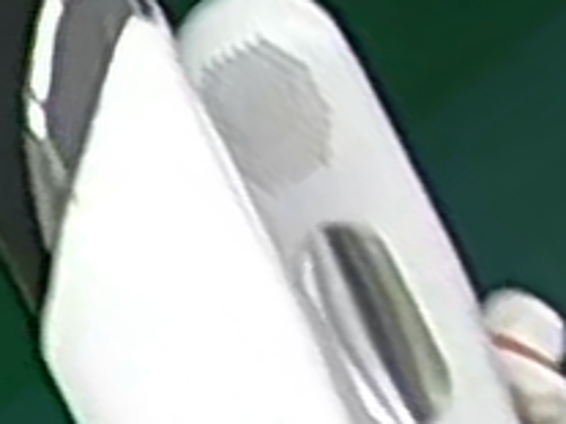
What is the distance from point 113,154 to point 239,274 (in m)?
0.035

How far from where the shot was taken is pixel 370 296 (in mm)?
537

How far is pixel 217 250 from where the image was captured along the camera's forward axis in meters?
0.395

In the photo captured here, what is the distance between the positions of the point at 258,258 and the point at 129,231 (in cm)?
2.6

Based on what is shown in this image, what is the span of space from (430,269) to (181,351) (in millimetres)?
155

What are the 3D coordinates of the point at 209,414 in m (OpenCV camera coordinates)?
(-0.014, 0.039, 0.388)

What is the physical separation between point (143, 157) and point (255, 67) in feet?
0.447

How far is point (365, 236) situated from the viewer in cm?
53.3

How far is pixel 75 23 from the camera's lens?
41.8cm

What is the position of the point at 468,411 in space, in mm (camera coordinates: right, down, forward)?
(50, 54, 543)

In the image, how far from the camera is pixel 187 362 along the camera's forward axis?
15.36 inches

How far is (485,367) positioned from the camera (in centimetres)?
54.4

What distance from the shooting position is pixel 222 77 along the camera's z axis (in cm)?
52.8

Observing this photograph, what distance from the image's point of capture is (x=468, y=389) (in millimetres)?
543

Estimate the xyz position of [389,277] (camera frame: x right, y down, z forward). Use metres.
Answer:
(0.029, 0.018, 0.535)

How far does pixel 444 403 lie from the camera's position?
0.537 m

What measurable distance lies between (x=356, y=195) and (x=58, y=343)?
0.153 m
